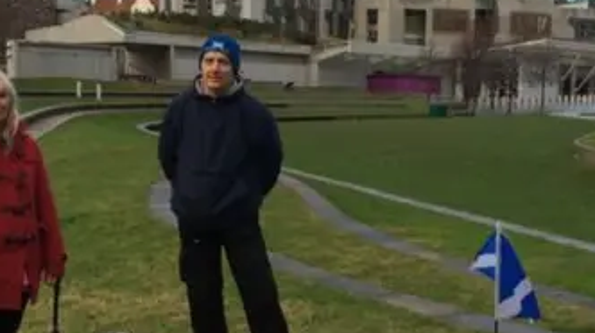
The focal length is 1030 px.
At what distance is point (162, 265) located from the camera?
31.2 feet

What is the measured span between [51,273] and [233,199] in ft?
3.31

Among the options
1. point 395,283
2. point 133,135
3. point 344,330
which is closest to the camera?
point 344,330

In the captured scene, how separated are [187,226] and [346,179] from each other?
14.0 metres

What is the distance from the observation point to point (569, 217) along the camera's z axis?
14.9 m

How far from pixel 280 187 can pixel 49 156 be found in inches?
295

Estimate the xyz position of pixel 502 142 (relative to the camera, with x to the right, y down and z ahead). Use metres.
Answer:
(6.19, -0.73, 31.47)

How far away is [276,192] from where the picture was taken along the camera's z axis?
1522 centimetres

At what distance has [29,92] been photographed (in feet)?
150

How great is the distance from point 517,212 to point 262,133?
10.5 meters

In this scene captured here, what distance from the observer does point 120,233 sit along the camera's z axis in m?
11.3

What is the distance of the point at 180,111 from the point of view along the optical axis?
5.48 m

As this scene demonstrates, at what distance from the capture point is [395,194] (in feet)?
55.8

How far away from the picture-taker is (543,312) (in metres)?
7.91

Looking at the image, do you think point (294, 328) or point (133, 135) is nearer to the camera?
point (294, 328)

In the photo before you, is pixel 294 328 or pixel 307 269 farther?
pixel 307 269

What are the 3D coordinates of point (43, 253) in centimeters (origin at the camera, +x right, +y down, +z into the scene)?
(-124, 43, 500)

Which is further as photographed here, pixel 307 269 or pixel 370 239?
pixel 370 239

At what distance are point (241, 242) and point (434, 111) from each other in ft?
170

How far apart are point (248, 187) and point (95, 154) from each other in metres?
16.7

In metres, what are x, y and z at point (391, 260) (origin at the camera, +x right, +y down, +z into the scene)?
(0.91, 0.91, 10.03)

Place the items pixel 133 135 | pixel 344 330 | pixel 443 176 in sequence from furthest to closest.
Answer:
pixel 133 135 → pixel 443 176 → pixel 344 330

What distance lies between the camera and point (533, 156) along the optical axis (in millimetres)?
26256
